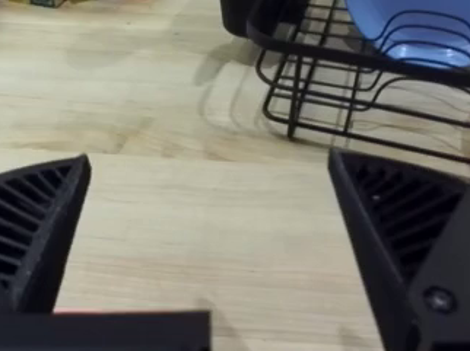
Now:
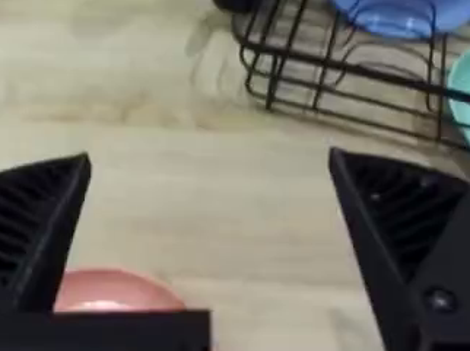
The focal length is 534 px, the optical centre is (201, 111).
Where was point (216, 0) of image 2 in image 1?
[227, 25]
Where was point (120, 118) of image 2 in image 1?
[115, 147]
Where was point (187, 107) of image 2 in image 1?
[195, 135]
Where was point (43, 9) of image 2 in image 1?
[38, 41]
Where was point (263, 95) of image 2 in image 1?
[285, 118]
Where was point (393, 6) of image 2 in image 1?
[427, 28]
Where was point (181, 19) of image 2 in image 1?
[189, 51]
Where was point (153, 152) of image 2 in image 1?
[153, 182]
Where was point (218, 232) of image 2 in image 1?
[232, 276]
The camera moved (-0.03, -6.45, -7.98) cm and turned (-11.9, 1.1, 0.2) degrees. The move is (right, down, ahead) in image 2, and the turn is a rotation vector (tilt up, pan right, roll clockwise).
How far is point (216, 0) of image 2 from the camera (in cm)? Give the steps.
Match in image 1: (227, 25)
Lens distortion: small
Corrected for the turn = (227, 25) rotated by (11.9, -1.1, -0.2) degrees = (217, -94)
Disparity in y = -94 − 0 = -94 px
Pixels from centre = -94 − 111 = -205 px
Depth = (focal length × move down − pixels from centre × move ahead) ÷ disparity = (534 × (-6.45) − (-205) × (-7.98)) ÷ (-94) = (-3444.3 − 1635.9) ÷ (-94) = -5080.2 ÷ (-94) = 54.0 cm
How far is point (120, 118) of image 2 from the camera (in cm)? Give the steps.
Match in image 1: (115, 147)
Lens distortion: small
Corrected for the turn = (115, 147) rotated by (11.9, -1.1, -0.2) degrees = (104, 36)
Disparity in y = 36 − 118 = -82 px
Pixels from centre = 36 − 111 = -75 px
Depth = (focal length × move down − pixels from centre × move ahead) ÷ disparity = (534 × (-6.45) − (-75) × (-7.98)) ÷ (-82) = (-3444.3 − 598.5) ÷ (-82) = -4042.8 ÷ (-82) = 49.3 cm
